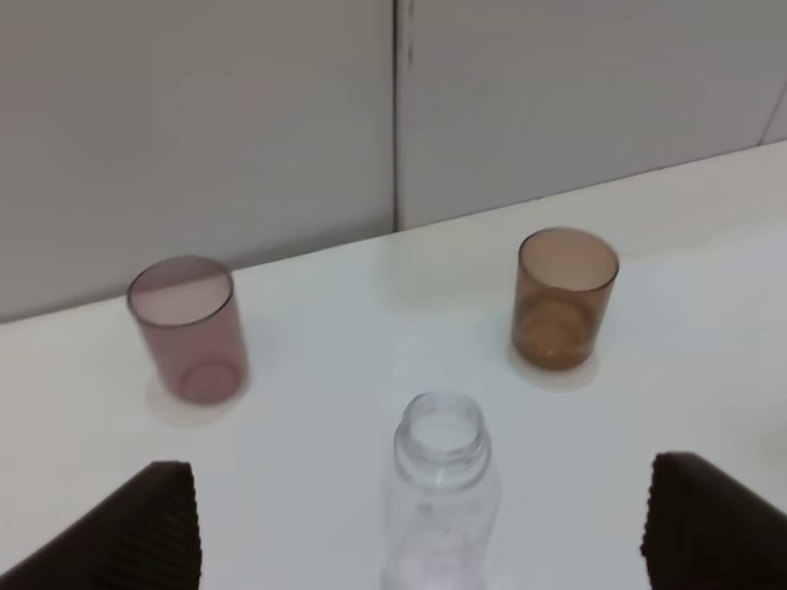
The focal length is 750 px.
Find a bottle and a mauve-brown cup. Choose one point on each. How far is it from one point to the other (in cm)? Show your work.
Bottle: at (440, 486), depth ≈ 47.3 cm
Mauve-brown cup: at (187, 328), depth ≈ 46.9 cm
Difference across the image ≈ 18.7 cm
Depth difference = 47.3 - 46.9 = 0.4 cm
Straight-line distance = √(difference across the image² + depth difference²) = √(18.7² + 0.4²) = 18.7 cm
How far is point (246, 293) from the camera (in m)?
0.610
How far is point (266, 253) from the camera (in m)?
0.657
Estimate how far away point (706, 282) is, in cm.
61.4
